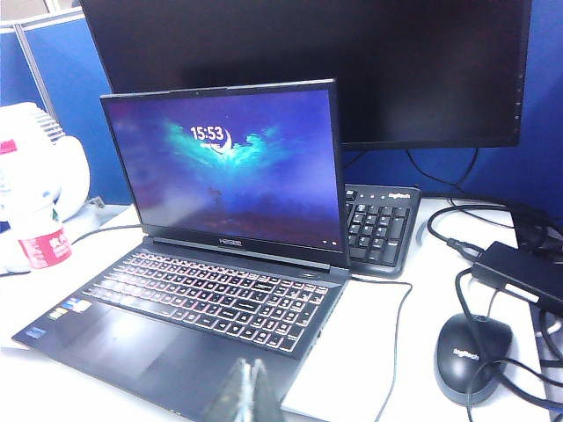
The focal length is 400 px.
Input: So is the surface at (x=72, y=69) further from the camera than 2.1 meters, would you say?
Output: no
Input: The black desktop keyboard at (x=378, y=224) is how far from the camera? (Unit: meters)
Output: 0.555 meters
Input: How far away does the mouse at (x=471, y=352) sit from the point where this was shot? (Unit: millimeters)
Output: 354 millimeters
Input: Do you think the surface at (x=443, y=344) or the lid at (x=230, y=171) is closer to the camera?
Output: the surface at (x=443, y=344)
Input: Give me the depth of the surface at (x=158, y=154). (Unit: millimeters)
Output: 568 millimeters
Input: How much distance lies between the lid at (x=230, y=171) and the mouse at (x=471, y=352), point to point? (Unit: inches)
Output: 13.3 inches
